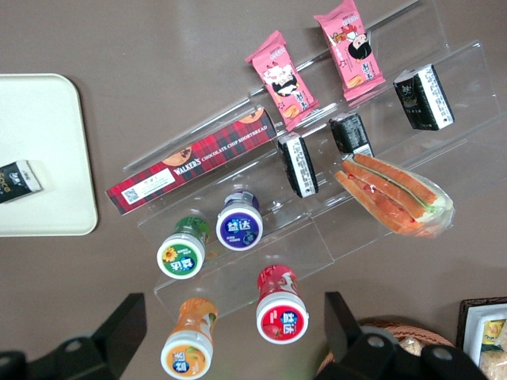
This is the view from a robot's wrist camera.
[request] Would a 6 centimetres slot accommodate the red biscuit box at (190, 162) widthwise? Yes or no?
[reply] Yes.
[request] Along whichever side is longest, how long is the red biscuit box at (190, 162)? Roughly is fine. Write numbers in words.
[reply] Twenty-four centimetres.
